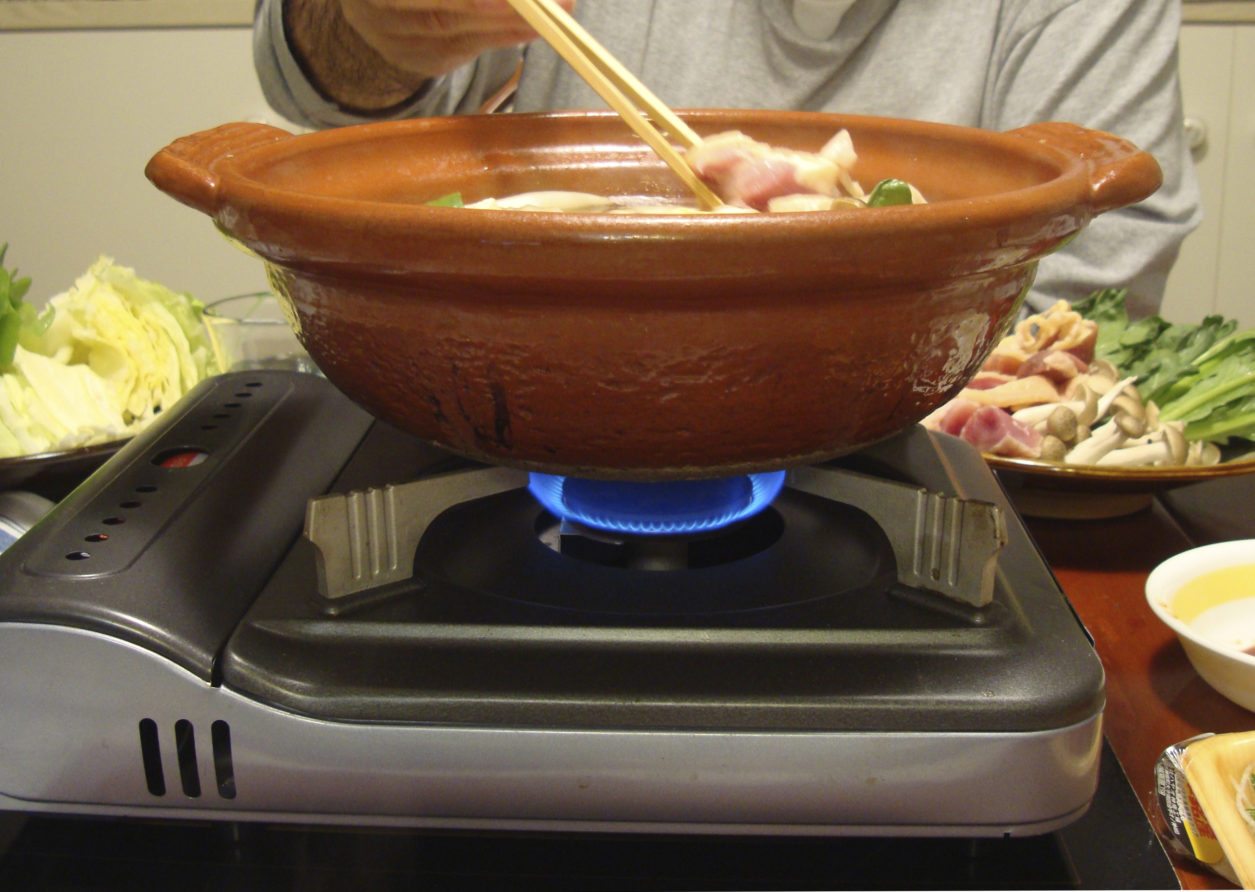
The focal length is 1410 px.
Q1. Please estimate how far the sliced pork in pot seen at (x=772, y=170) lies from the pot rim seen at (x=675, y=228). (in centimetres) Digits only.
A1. 15.2

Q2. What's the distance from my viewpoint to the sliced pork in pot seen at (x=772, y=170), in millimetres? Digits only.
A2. 546

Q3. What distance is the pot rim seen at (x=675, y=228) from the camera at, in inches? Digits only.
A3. 16.0

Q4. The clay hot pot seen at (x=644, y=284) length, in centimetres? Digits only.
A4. 31.9

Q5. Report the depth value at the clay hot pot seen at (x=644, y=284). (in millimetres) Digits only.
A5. 419

